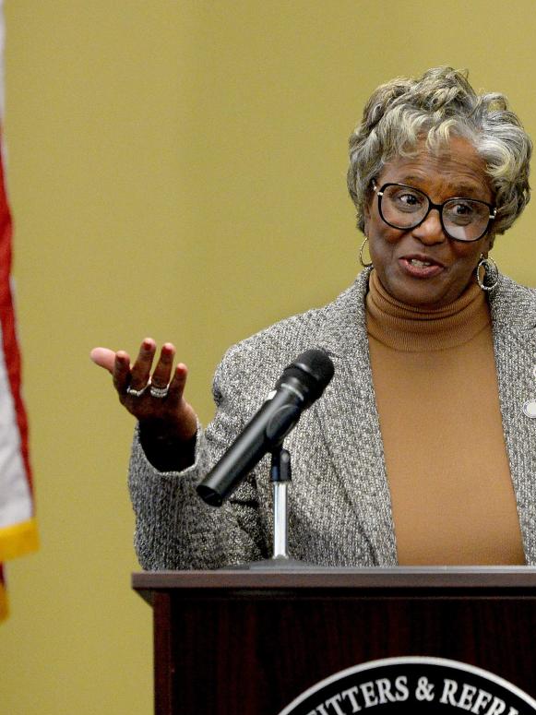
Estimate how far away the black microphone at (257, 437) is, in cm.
829.4
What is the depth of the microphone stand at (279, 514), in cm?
833.2
